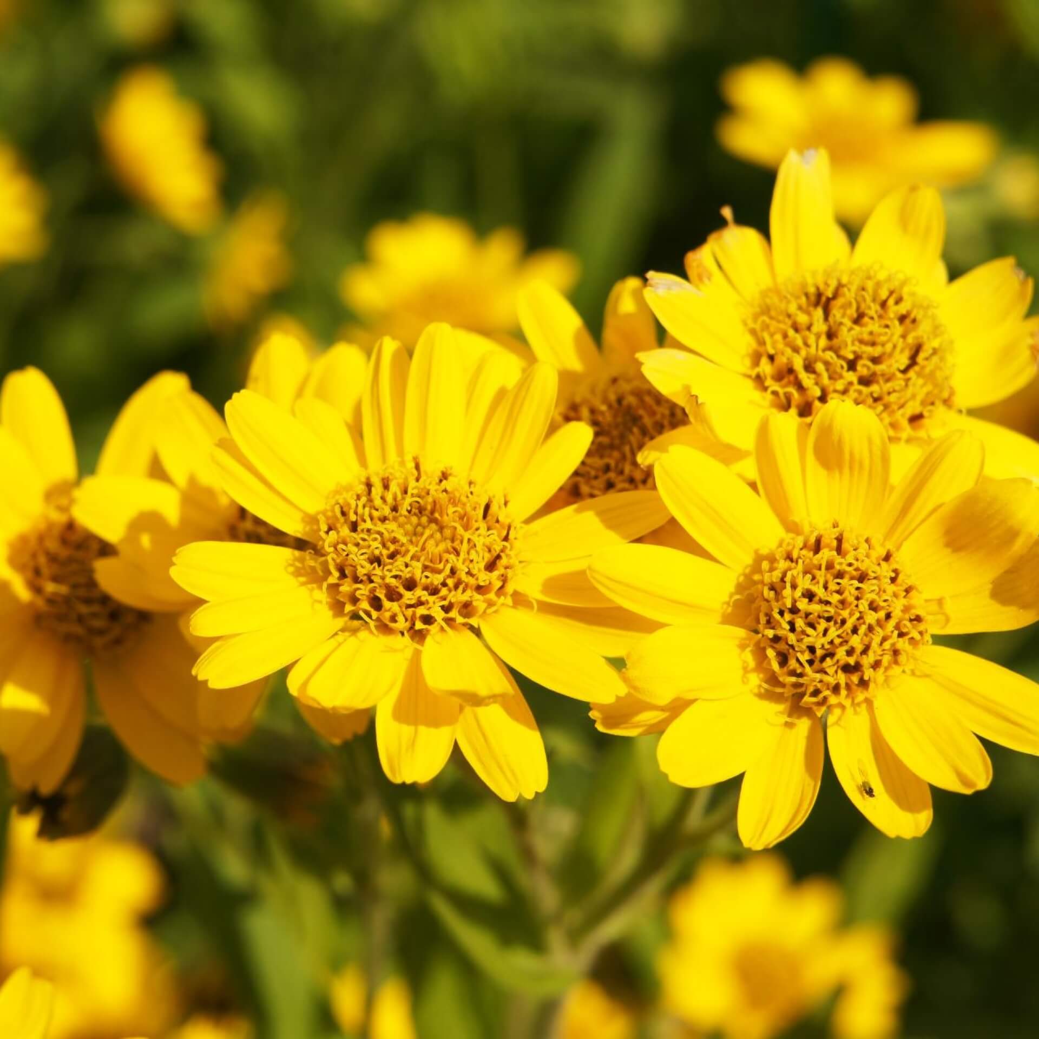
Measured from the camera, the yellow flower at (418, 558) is 192 mm away.
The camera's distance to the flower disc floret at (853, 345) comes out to 200 mm.
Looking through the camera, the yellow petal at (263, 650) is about 178 mm away.
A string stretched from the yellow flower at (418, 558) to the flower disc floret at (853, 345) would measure 48 mm.
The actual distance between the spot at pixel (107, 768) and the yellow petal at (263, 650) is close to 46 mm.
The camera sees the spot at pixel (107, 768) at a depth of 216 mm.
